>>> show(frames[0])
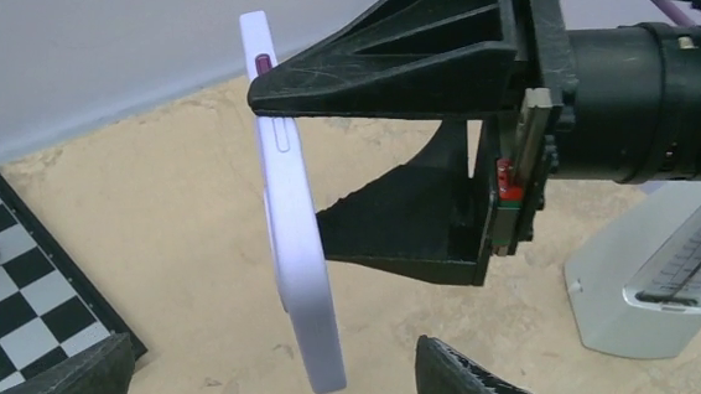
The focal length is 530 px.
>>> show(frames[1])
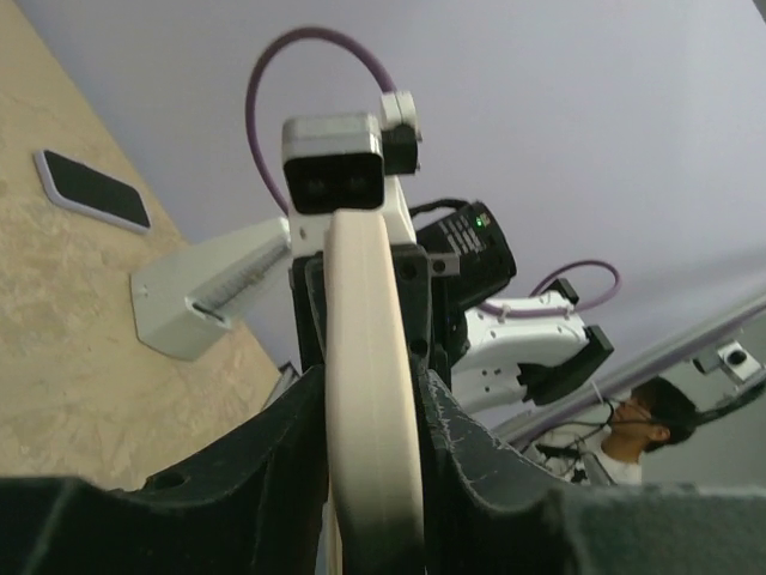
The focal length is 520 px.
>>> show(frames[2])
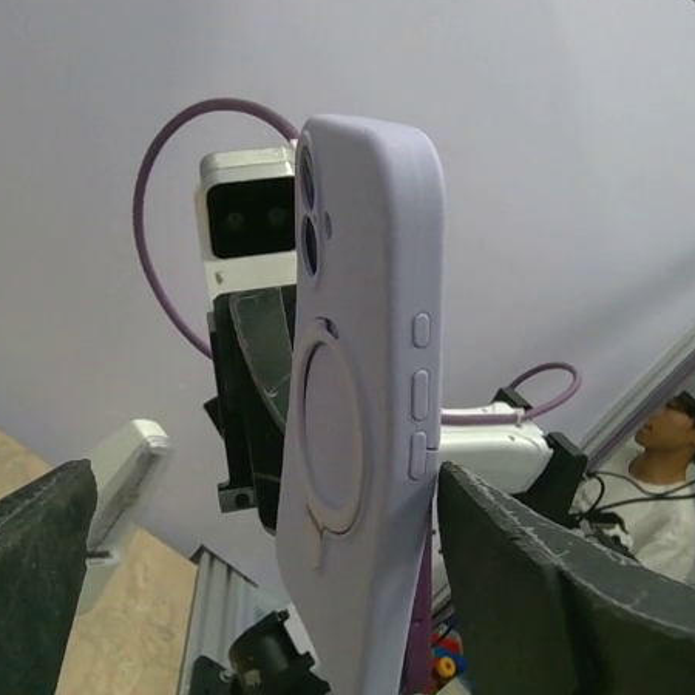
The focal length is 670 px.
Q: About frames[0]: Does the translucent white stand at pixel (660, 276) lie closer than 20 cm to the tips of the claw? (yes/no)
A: No.
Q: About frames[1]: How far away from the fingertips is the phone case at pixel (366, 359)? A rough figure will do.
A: The gap is 5 cm.
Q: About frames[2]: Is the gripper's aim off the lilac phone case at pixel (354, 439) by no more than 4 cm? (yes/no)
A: Yes.
